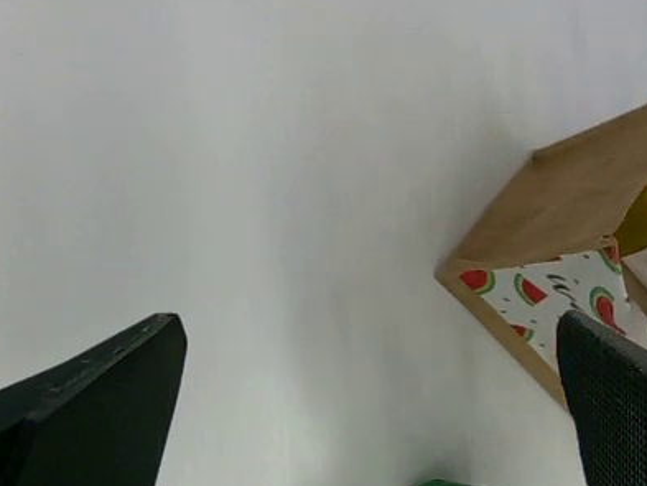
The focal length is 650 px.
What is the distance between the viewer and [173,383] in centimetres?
14.4

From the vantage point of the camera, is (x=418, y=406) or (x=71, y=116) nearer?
(x=71, y=116)

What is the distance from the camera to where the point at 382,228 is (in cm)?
44.6

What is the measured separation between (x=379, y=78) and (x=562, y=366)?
0.35 meters

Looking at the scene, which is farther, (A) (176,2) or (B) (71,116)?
(A) (176,2)

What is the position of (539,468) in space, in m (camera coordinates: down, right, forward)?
(0.163, 0.156, 0.454)

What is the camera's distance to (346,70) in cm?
45.8

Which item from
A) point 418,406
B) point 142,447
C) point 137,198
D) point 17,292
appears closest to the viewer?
point 142,447

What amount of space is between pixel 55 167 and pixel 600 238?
0.31 m

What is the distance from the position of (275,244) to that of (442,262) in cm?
12.2

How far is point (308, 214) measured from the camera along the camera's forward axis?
431 millimetres

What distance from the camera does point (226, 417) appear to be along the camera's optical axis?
0.39 m

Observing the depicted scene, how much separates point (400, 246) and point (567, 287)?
0.408 ft

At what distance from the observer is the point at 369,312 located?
433 millimetres

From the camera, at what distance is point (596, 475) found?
121 mm

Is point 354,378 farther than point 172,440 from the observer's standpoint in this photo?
Yes

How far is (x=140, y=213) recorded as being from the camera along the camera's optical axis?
39.6cm

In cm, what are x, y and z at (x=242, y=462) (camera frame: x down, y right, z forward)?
(13.2, -4.8, 39.0)

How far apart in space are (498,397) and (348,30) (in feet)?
0.94

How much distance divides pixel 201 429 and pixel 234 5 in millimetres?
277

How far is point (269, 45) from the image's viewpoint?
44.2cm

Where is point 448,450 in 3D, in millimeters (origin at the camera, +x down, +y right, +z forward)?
(142, 86, 434)

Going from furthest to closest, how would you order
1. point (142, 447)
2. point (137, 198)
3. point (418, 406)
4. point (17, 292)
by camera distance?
point (418, 406)
point (137, 198)
point (17, 292)
point (142, 447)
